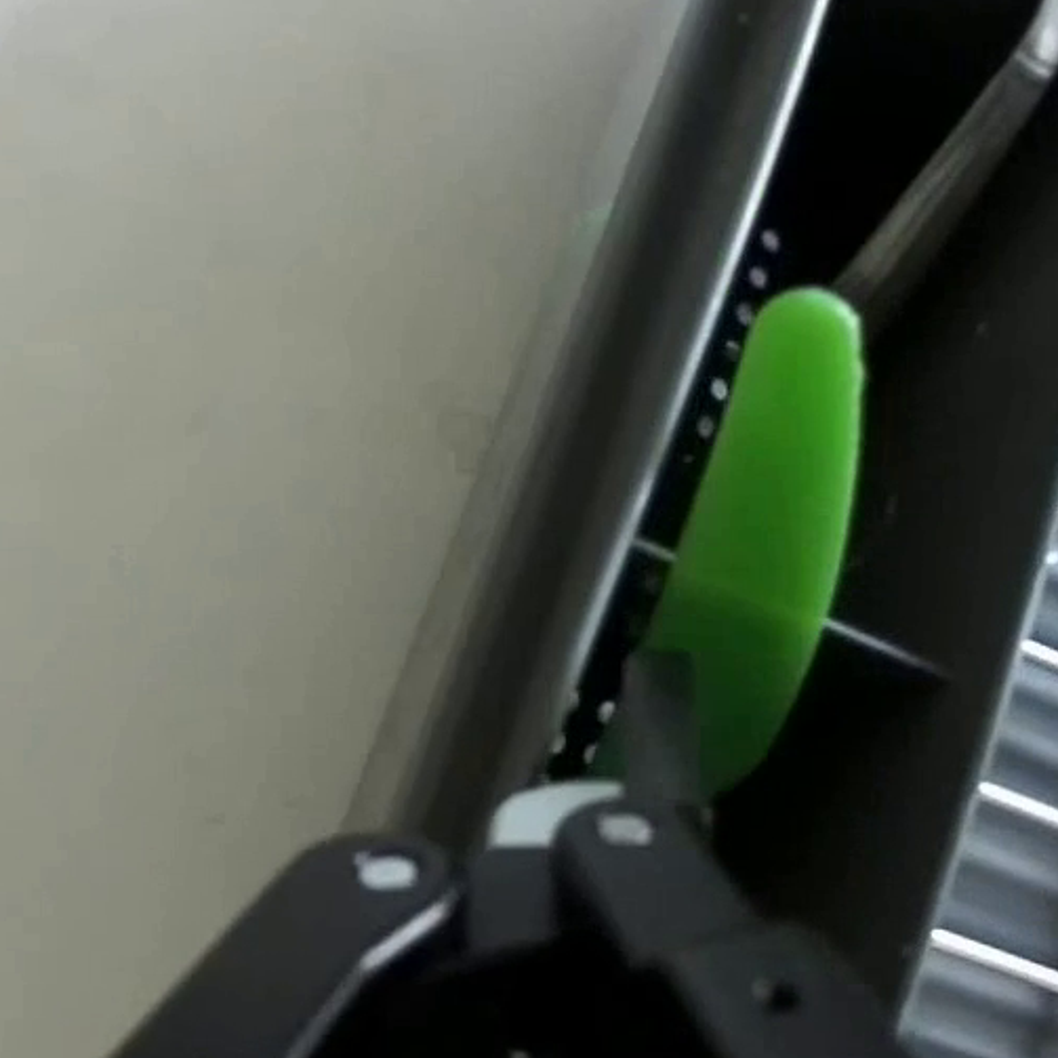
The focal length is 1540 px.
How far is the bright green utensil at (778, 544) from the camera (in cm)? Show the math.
Actual size ≈ 1.9 cm
Endpoints: (688, 515), (842, 566)
Size in pixels = √((842 − 688)² + (566 − 515)²) = 162 px
Distance from the camera = focal length × actual size ÷ size in pixels = 1540 × 1.9 ÷ 162 = 18.1 cm
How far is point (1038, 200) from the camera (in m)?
0.226
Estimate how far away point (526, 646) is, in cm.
18.9
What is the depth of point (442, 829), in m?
0.191
